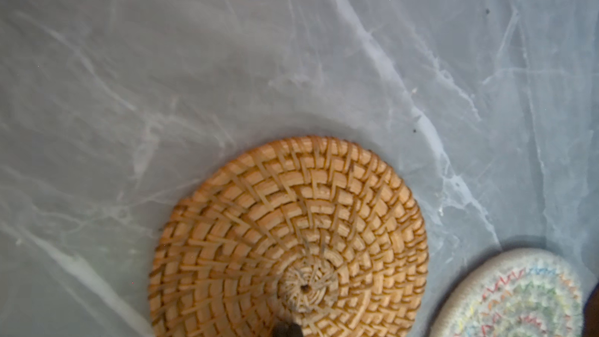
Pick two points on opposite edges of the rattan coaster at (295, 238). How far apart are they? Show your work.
Actual size ~ 10.6 cm
Edges: (149, 293), (427, 255)
Apparent size = sqrt((427 - 149)**2 + (293 - 255)**2) = 281 px
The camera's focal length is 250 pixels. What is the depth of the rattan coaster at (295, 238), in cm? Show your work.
Depth = focal length * actual size / apparent size = 250 * 10.6 / 281 = 9.4 cm
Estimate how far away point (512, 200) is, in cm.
12.2
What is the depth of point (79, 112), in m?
0.073
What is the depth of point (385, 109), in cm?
9.7
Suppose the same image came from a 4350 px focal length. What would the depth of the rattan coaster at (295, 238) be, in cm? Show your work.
Depth = focal length * actual size / apparent size = 4350 * 10.6 / 281 = 164.1 cm
